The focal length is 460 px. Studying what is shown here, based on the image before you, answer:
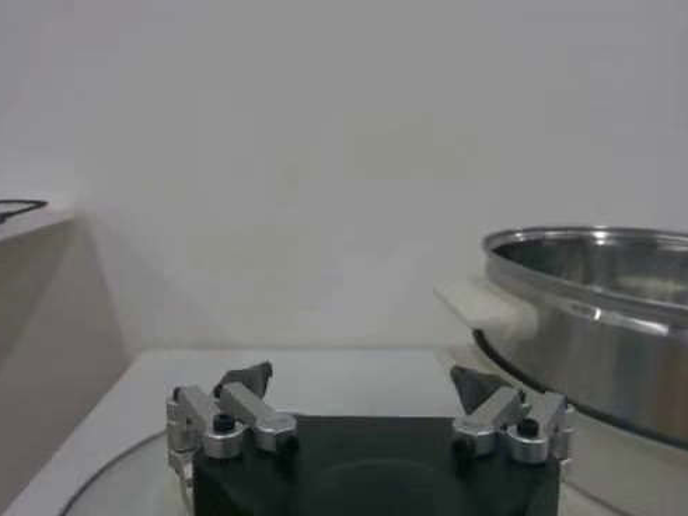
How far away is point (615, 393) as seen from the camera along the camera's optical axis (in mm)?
249

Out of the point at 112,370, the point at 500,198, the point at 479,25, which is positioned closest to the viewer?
the point at 479,25

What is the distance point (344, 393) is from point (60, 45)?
22.17 inches

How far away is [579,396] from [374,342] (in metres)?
0.436

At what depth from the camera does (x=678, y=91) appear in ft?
1.998

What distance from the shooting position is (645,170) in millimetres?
635

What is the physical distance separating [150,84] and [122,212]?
6.86 inches

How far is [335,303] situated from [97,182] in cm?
36.7

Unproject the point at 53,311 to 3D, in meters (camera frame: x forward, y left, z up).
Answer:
(0.666, 0.422, -0.078)

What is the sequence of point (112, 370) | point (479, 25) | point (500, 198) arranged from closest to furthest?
point (479, 25) < point (500, 198) < point (112, 370)

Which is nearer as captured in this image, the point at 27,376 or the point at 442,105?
the point at 442,105

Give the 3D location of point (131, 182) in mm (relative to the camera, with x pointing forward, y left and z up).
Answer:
(624, 289, 101)

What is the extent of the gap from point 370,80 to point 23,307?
58.7cm

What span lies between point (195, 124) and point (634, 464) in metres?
0.581

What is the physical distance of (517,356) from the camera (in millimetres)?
303

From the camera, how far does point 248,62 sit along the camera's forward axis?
23.23 inches

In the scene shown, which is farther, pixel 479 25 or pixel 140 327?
pixel 140 327

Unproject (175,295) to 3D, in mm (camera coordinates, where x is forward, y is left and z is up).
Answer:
(665, 243, -54)

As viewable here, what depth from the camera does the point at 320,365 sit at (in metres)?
0.634

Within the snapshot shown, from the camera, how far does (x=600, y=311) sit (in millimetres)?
248

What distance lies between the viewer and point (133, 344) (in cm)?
68.1

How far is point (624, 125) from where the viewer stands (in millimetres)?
620

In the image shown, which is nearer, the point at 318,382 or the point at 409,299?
the point at 318,382
